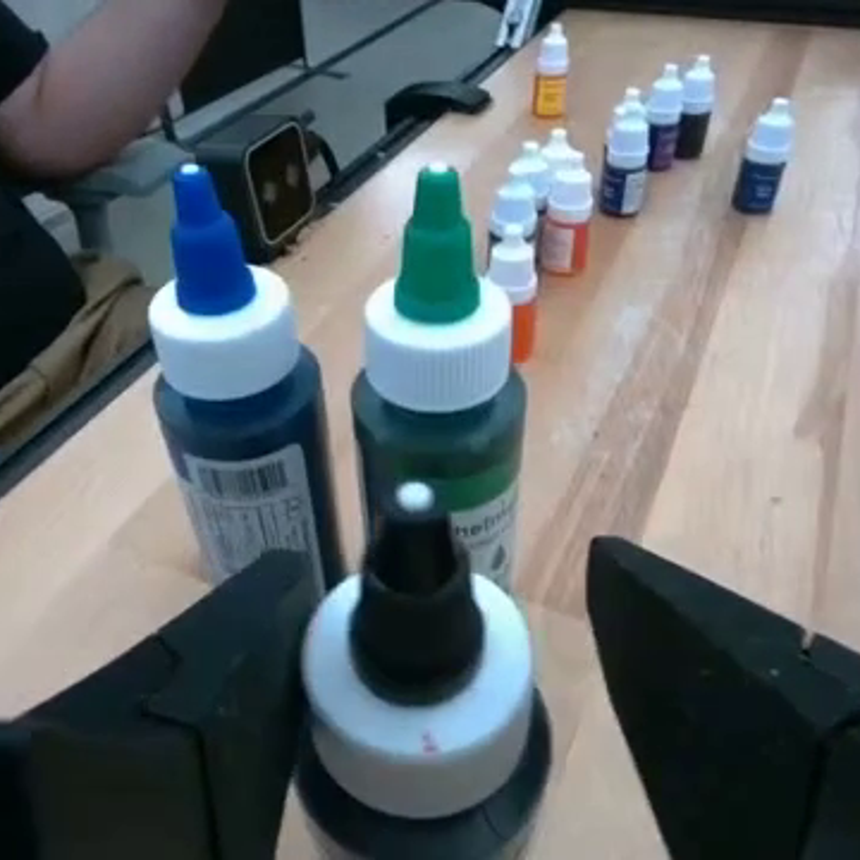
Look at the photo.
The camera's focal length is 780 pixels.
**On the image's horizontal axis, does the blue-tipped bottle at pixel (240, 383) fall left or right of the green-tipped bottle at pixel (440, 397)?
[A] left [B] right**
A

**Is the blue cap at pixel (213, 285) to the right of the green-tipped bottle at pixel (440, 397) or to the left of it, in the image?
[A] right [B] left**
B

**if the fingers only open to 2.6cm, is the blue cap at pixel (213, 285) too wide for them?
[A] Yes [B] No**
B

